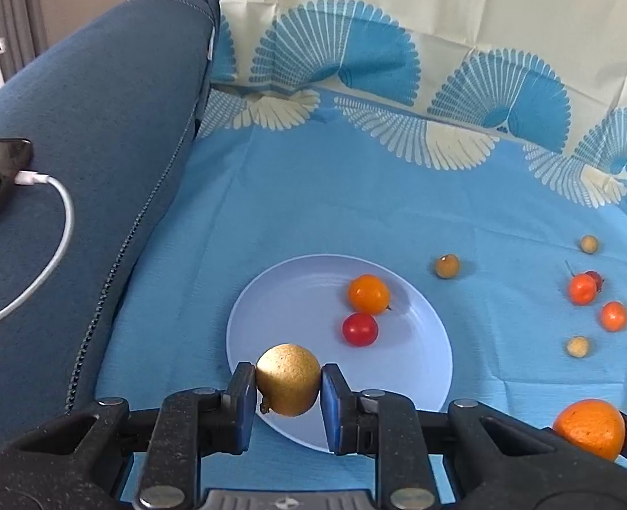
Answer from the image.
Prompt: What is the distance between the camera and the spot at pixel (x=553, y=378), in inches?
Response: 14.7 in

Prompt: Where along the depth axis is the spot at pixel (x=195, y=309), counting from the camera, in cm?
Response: 36.0 cm

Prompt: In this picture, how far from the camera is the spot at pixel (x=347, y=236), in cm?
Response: 46.1 cm

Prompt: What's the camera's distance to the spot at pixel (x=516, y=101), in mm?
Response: 609 mm

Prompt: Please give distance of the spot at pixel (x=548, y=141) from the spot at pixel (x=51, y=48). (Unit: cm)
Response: 75.6 cm

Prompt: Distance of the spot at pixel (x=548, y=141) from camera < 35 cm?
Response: No

